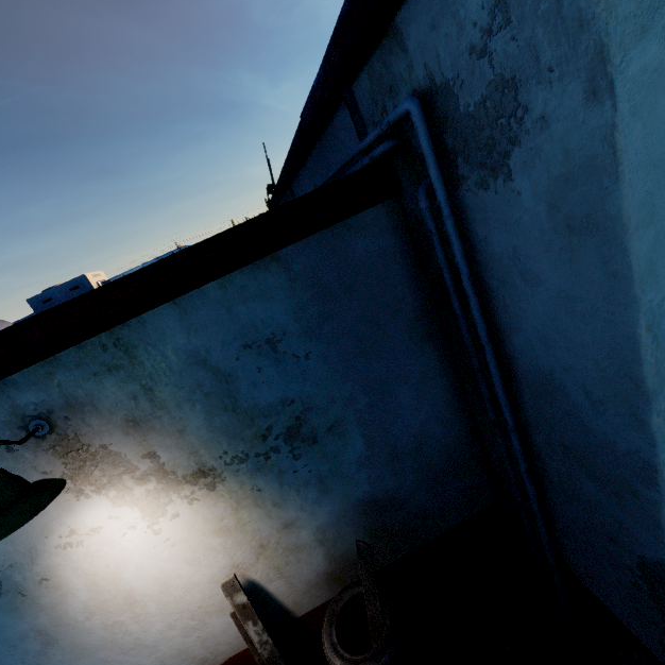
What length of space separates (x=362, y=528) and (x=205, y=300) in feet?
8.24

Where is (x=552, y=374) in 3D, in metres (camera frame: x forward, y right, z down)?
(1.83, 1.19, 0.23)

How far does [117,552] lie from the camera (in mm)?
2704

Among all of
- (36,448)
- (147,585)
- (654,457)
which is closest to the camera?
(654,457)

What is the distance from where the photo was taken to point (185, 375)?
8.17ft

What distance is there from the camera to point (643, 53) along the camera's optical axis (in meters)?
0.98

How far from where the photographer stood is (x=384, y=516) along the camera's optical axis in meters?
3.21

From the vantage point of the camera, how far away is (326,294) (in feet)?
8.46

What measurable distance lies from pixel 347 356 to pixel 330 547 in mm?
1864

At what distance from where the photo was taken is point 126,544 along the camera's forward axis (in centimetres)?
270

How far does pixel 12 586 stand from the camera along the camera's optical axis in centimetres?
258

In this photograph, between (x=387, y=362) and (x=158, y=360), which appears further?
(x=387, y=362)

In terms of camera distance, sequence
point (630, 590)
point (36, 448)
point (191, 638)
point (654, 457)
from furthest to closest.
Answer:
point (191, 638) > point (36, 448) > point (630, 590) > point (654, 457)

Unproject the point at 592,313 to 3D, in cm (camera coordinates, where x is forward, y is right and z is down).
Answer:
(141, 108, -8)

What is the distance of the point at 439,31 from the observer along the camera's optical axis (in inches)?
58.0

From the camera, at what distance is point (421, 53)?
163cm

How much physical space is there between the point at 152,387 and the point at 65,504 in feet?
3.63

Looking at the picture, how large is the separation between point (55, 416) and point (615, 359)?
3.27 m

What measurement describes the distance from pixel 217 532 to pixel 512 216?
10.3 ft

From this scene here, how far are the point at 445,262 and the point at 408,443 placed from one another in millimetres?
1726

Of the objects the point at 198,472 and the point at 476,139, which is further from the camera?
the point at 198,472

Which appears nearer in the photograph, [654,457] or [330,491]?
[654,457]

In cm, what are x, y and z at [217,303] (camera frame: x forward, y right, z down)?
(242, -82, -21)
